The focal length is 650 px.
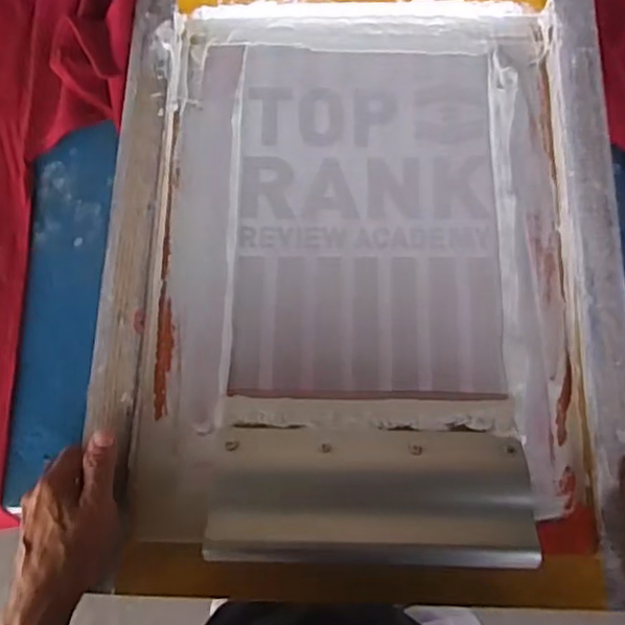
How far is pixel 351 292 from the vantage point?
609mm

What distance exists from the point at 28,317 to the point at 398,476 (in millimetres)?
376

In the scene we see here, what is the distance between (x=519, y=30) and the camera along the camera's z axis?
26.69 inches

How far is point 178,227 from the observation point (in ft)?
2.067

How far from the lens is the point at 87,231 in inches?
25.48

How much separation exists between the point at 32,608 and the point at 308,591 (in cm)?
22.4

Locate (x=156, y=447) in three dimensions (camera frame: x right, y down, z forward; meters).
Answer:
(-0.137, 0.118, 0.570)

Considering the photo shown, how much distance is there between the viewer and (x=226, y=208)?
2.078 feet

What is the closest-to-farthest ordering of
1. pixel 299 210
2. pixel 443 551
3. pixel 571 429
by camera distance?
1. pixel 443 551
2. pixel 571 429
3. pixel 299 210

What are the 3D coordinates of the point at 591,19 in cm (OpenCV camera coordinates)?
(27.4, -28.9, 64.2)

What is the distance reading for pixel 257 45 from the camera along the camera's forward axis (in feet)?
2.257

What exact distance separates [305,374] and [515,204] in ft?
0.849

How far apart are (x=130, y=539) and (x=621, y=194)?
1.828ft

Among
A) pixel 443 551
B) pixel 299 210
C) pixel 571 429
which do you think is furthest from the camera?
pixel 299 210

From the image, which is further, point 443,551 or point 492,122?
point 492,122

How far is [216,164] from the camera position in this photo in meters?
0.647

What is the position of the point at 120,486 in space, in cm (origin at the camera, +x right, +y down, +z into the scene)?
(-15.7, 14.2, 53.2)

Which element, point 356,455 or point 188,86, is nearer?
point 356,455

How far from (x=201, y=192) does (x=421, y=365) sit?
27.0 centimetres

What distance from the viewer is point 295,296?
608 mm

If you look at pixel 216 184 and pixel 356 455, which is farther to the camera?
pixel 216 184

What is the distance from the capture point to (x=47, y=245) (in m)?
0.641

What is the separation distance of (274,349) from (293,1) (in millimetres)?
367
